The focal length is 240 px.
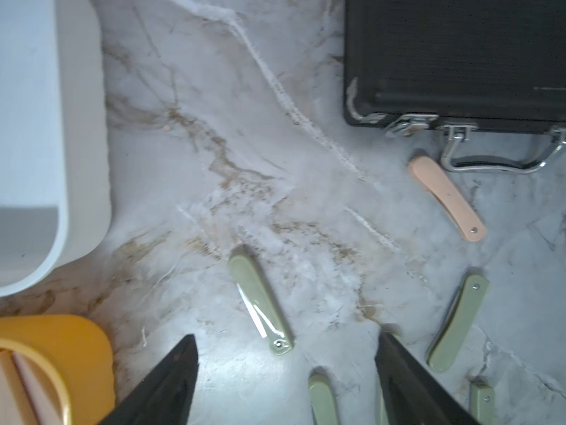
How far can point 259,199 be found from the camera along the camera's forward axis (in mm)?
228

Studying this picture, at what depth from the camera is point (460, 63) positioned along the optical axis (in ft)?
0.549

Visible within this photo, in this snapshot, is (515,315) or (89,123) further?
(515,315)

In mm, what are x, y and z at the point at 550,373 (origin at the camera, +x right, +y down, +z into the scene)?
(283, 159, 244)

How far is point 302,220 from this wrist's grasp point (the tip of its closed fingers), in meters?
0.142

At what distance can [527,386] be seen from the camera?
0.243m

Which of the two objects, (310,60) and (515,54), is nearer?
(515,54)

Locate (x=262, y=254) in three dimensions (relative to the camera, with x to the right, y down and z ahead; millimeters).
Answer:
(-19, 37, 229)

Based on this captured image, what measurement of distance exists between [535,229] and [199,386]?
1.207 ft

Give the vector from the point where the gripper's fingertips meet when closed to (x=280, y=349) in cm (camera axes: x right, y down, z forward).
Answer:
(-0.5, 6.9, 12.9)

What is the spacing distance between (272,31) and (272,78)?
0.041 metres

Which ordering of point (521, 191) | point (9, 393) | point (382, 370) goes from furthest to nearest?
point (521, 191) → point (9, 393) → point (382, 370)

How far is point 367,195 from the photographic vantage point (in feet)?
0.760

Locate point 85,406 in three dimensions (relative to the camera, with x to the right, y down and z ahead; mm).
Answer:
(-141, 129, 175)

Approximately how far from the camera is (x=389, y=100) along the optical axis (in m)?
0.168

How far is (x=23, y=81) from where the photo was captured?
0.215m

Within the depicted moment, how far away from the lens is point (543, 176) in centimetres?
23.8

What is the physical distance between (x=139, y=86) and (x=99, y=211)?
10.9 cm

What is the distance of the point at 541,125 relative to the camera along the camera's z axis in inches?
7.81

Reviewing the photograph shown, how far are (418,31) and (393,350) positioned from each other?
0.194 meters

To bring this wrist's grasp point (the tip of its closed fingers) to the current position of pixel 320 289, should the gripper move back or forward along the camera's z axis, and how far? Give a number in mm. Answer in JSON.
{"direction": "forward", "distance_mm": 136}

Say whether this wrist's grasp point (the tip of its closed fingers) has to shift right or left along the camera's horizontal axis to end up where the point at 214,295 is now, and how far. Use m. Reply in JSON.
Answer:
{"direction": "left", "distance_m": 0.067}

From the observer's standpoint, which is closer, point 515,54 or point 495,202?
point 515,54

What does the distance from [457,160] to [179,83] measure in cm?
27.8

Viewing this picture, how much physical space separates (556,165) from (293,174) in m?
0.274

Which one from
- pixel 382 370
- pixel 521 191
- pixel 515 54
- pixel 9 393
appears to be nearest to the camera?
pixel 382 370

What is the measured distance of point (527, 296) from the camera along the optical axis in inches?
9.48
